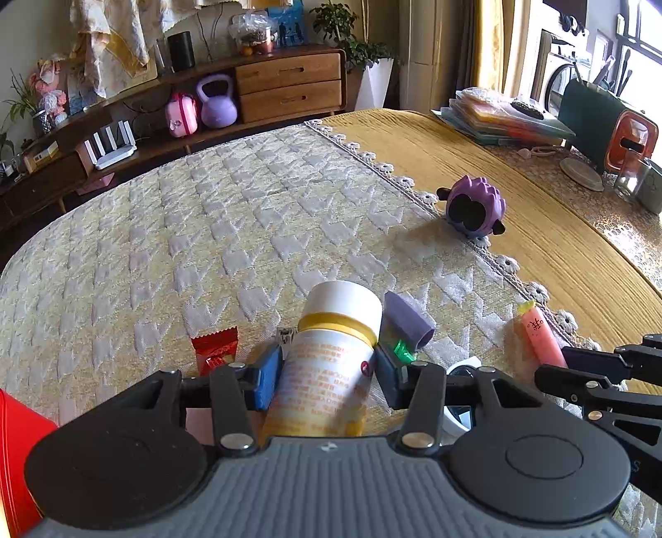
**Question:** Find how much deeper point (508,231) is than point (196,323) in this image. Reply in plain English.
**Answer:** The depth offset of point (508,231) relative to point (196,323) is 5.4cm.

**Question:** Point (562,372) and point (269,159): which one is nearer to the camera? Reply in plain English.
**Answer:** Weighing point (562,372) against point (269,159) for camera distance, the nearer is point (562,372).

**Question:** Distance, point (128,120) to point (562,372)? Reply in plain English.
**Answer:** distance from point (128,120) to point (562,372) is roughly 185.5cm

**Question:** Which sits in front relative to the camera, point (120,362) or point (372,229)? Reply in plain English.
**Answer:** Between point (120,362) and point (372,229), the lens is nearest to point (120,362).

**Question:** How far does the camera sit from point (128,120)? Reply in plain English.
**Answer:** Point (128,120) is at a depth of 124.3cm.

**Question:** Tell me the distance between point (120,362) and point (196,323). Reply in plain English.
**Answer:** distance from point (120,362) to point (196,323) is roughly 6.8cm

